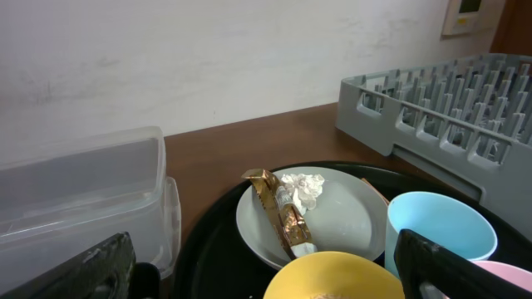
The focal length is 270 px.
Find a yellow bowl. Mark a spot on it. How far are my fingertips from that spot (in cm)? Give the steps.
Where the fingertips would meet: at (263, 245), depth: about 9.5 cm
Yellow bowl: at (335, 274), depth: about 23.0 cm
Ahead = object depth - fingertip depth = 23.0 - 9.5 = 13.5 cm
Right of the fingertips: about 6.0 cm
Down from the fingertips: about 7.3 cm
Distance = sqrt(ahead^2 + right^2 + down^2) = sqrt(13.5^2 + 6.0^2 + 7.3^2) = 16.5 cm
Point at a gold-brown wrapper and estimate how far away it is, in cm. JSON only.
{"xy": [287, 220], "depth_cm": 30.4}
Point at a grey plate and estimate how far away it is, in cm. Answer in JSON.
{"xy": [346, 220], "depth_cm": 34.2}
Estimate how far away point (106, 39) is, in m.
0.491
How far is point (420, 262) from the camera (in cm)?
8.1
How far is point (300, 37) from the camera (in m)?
0.627
